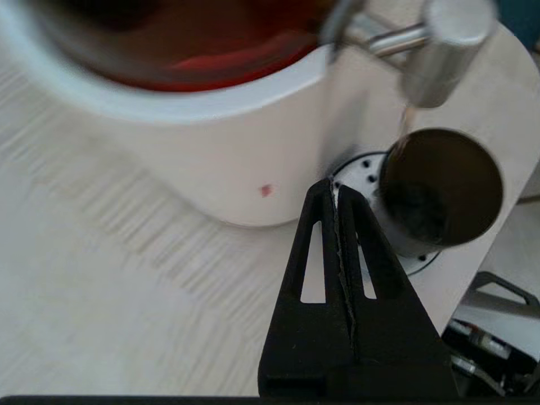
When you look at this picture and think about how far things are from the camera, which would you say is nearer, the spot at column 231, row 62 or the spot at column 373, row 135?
spot at column 231, row 62
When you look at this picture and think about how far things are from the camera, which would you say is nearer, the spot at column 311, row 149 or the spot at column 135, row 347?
spot at column 311, row 149
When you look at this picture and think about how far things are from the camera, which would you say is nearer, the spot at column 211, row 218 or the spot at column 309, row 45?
spot at column 309, row 45
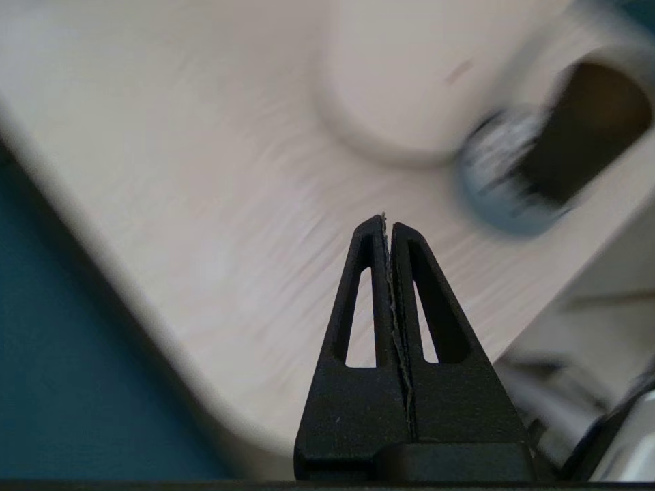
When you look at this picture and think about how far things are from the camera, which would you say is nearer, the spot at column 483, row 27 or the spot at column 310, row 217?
spot at column 483, row 27
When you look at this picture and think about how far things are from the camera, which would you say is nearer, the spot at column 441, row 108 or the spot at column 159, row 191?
spot at column 441, row 108
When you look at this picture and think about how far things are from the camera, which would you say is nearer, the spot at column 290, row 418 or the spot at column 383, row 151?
spot at column 290, row 418
